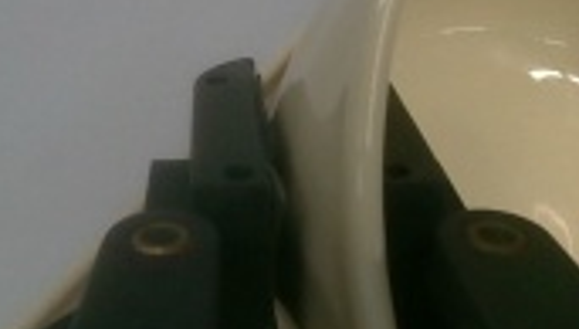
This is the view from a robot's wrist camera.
distance camera point (22, 211)
Round it.

The depth is 5 inches.

What is the depth value of point (360, 323)? Round it.

The camera is 3 inches from point (360, 323).

If you stretched a string from point (116, 215) straight to point (194, 5), how long would it be? Round it.

Looks like 2 inches.

please estimate depth for point (116, 215)
Round it.

Point (116, 215) sits about 6 inches away.

